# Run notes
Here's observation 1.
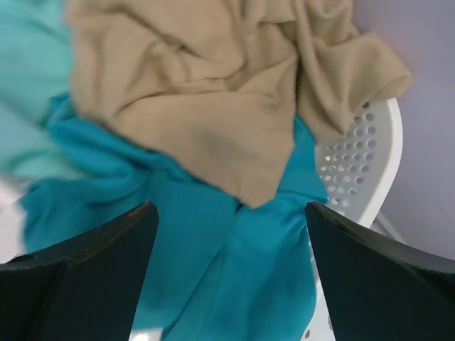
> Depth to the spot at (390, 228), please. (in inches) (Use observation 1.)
Maybe 14.2in.
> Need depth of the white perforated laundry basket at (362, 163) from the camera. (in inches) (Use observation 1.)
It's 9.7in away.
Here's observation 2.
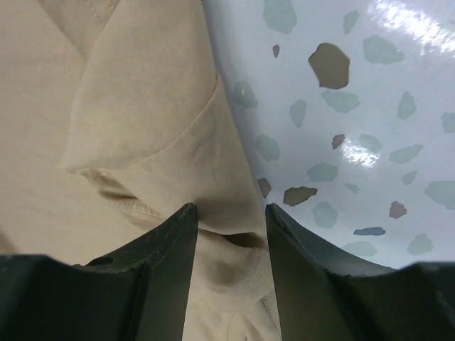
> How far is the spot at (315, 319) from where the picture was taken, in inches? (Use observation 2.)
About 2.5in from the camera.
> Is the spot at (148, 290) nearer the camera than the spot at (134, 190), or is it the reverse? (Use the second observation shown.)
The spot at (148, 290) is in front.
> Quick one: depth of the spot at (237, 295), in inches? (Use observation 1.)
The camera is 7.5in from the spot at (237, 295).
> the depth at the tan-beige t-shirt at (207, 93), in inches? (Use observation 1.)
Somewhere near 7.8in.
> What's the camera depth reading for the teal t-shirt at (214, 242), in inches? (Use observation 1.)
7.7in or so.
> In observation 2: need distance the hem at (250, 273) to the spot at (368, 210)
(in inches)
Just about 3.1in.
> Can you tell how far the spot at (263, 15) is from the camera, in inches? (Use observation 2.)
It's 4.7in away.
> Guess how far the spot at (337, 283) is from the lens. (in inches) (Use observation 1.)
Somewhere near 4.3in.
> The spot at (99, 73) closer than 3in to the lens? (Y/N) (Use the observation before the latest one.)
N
